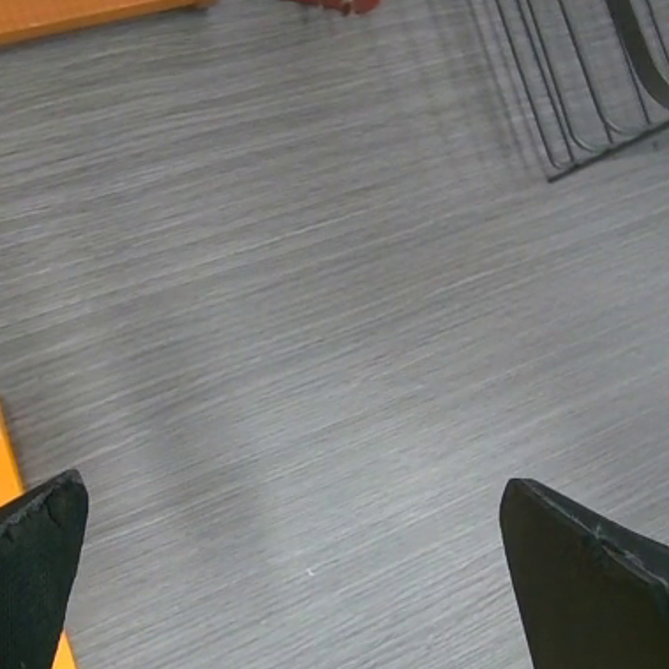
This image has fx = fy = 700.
**Do I correct left or right to get aligned with the rack at (583, 75)?**
right

**In this picture, how far from the camera is the rack at (583, 75) (millimetres)?**
403

